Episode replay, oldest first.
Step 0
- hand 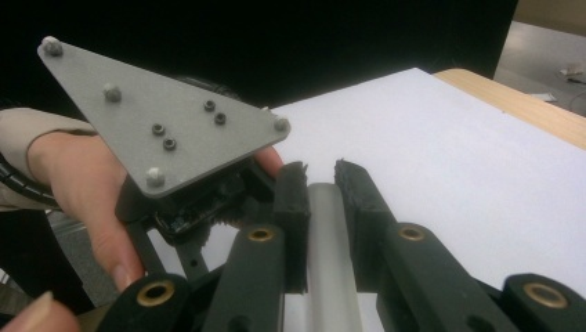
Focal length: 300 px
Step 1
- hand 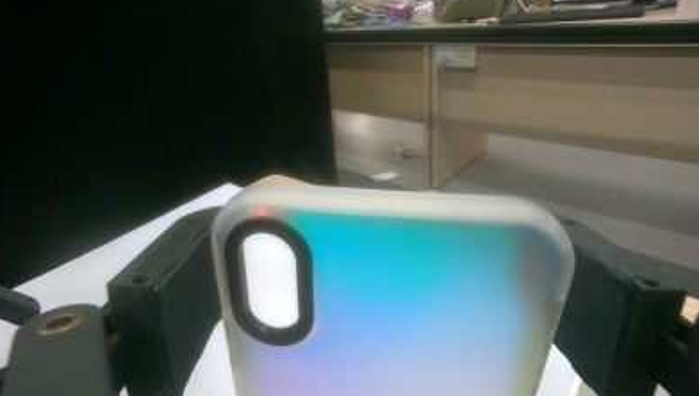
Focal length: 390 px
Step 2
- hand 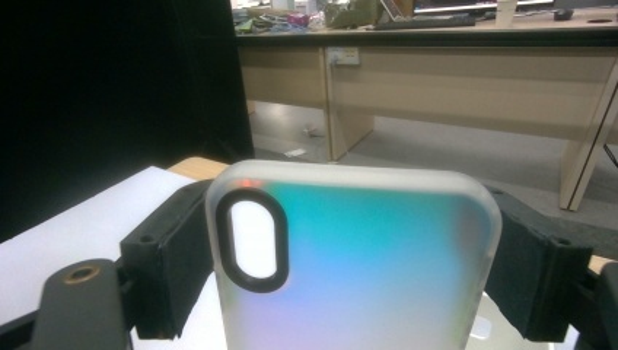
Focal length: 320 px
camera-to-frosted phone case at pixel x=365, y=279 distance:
0.075 m.
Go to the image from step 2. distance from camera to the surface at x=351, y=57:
1.594 m.
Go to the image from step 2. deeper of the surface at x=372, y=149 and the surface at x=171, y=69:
The surface at x=372, y=149.
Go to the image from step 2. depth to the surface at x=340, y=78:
1.695 m.
